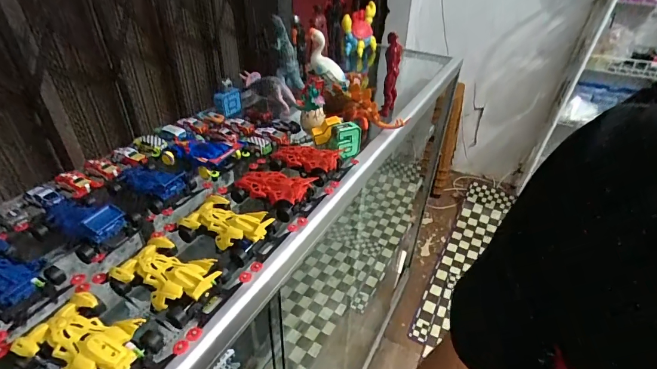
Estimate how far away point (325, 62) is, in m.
0.80
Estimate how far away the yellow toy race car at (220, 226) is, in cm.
44.2
